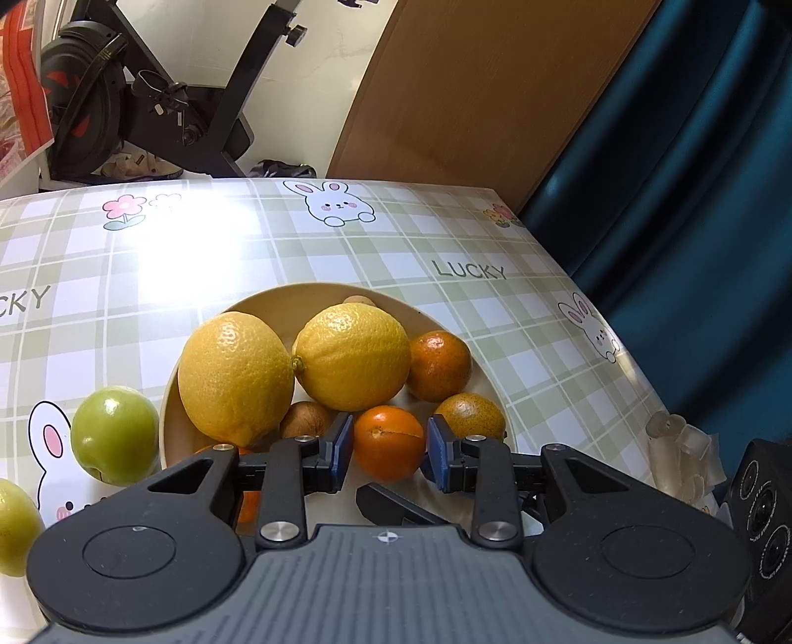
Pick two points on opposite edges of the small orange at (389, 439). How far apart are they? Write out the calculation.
Actual size ~ 3.2 cm
Edges: (387, 482), (392, 406)
Size in the image = sqrt((392 - 387)**2 + (482 - 406)**2) = 76 px
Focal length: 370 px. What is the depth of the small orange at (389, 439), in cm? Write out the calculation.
Distance from the camera = focal length * actual size / size in the image = 370 * 3.2 / 76 = 15.6 cm
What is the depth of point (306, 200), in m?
0.322
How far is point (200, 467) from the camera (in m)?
0.084
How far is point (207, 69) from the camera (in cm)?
80.4
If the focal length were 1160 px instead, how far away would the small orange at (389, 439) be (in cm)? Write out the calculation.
Distance from the camera = focal length * actual size / size in the image = 1160 * 3.2 / 76 = 48.8 cm
